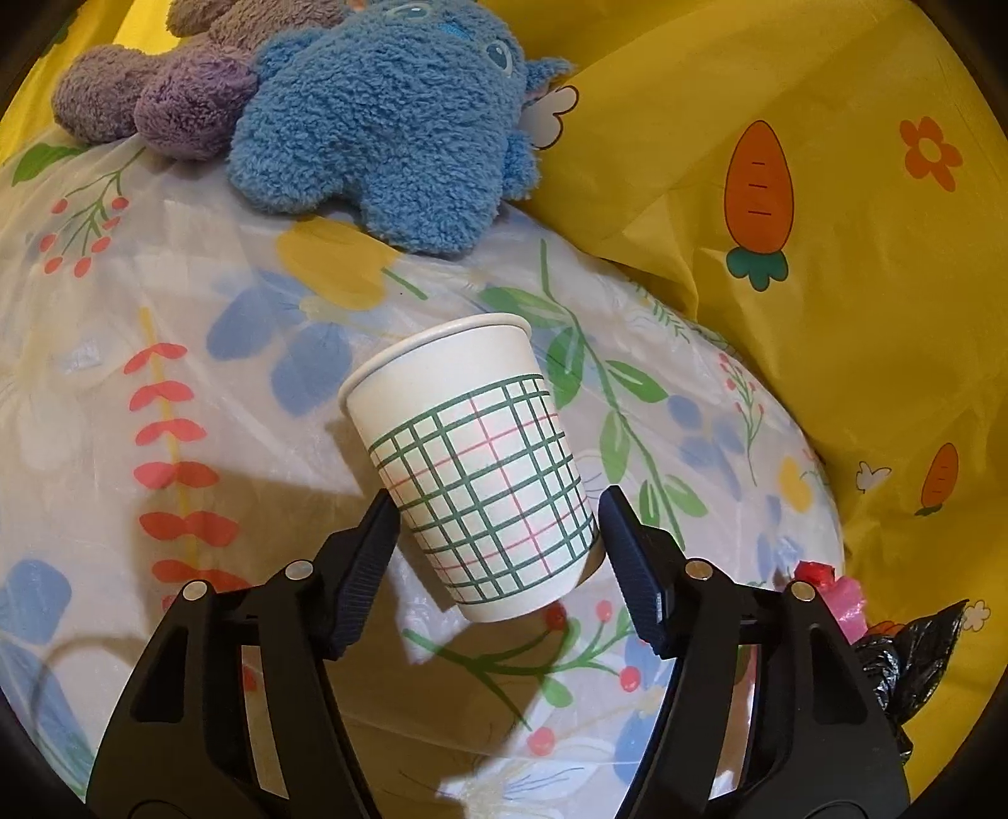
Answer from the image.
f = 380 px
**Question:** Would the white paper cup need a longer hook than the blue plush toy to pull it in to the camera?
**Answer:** no

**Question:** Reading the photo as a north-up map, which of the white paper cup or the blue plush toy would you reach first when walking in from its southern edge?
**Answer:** the white paper cup

